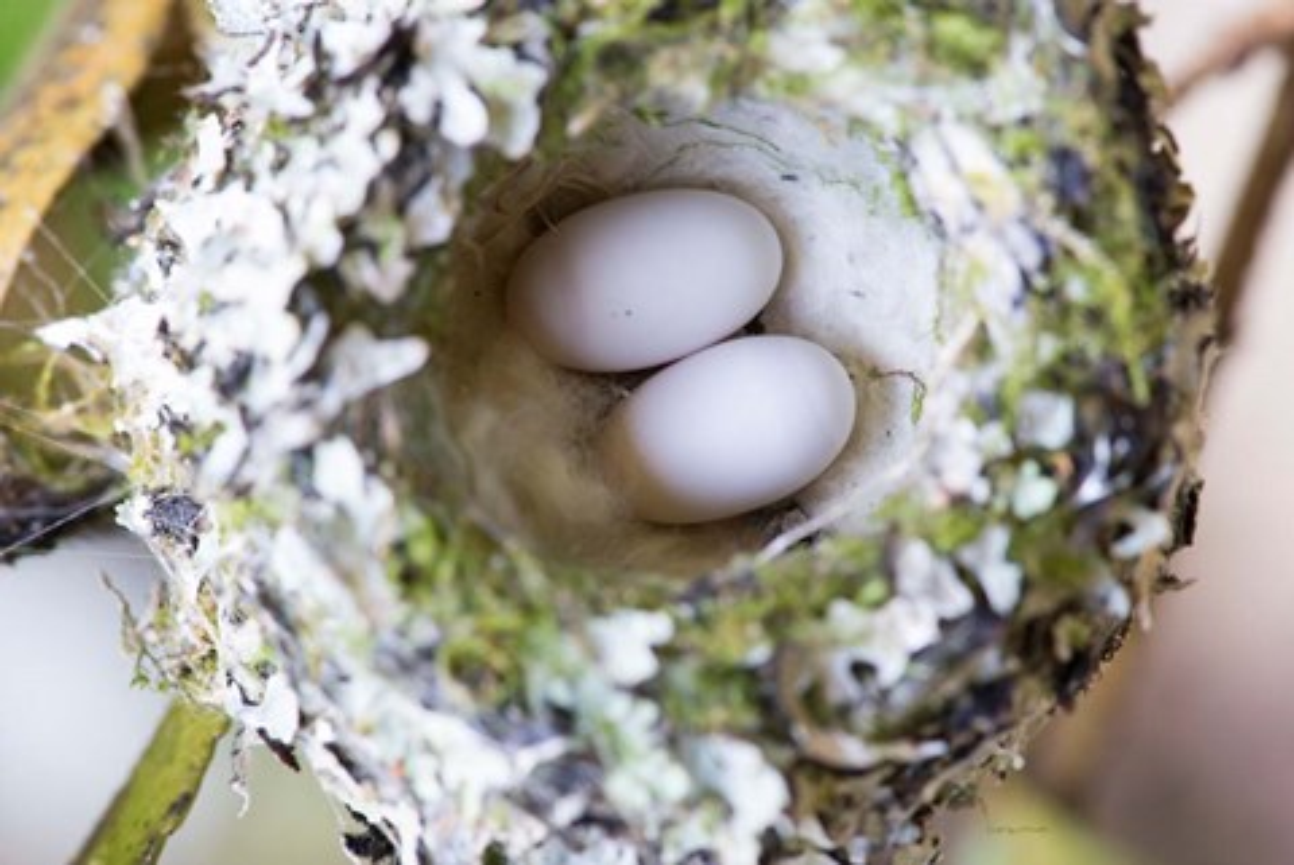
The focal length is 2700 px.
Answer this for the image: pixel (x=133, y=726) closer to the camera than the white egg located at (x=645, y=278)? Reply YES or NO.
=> NO
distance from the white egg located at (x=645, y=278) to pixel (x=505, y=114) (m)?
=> Roughly 0.012 metres in a straight line.
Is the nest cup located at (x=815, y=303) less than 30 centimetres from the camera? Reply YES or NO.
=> YES
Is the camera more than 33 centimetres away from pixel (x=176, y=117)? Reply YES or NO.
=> NO
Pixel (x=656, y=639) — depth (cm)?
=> The depth is 11.1 centimetres.
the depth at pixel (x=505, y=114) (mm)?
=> Around 114 millimetres.
